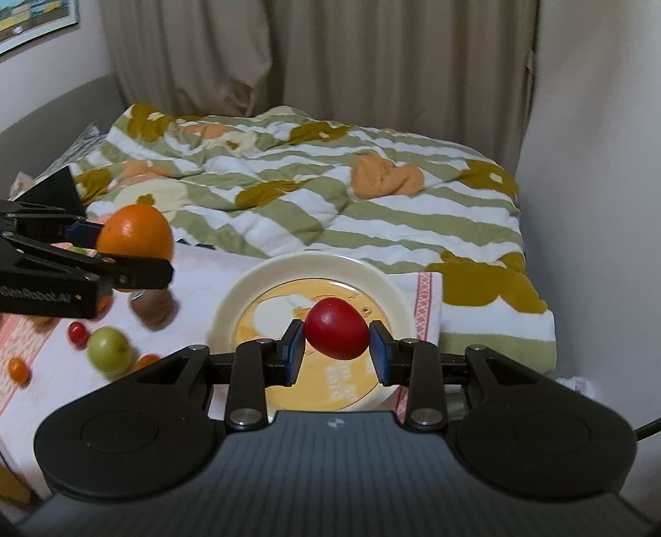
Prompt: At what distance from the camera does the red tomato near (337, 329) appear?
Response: 132 millimeters

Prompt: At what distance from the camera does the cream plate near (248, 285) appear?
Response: 329 millimeters

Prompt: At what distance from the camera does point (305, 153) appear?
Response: 1012 millimeters

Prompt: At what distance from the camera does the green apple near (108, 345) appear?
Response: 240 millimeters

